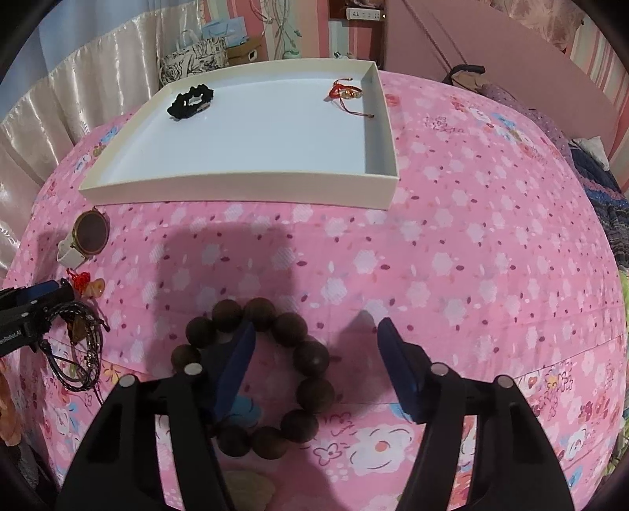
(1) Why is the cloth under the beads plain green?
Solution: It isn't; it's pink with a printed pattern.
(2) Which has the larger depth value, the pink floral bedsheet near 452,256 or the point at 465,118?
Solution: The point at 465,118
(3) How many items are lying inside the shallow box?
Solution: There are two items in the box.
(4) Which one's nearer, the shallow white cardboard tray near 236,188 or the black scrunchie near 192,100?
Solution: The shallow white cardboard tray
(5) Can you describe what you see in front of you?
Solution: I see my dark gripper jaws over a pink patterned cloth with a string of dark brown beads and other small accessories on it, and a shallow white box behind them.
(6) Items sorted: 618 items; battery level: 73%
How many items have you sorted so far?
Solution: 618 items.
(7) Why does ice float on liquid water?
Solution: Ice floats because it is less dense than liquid water.
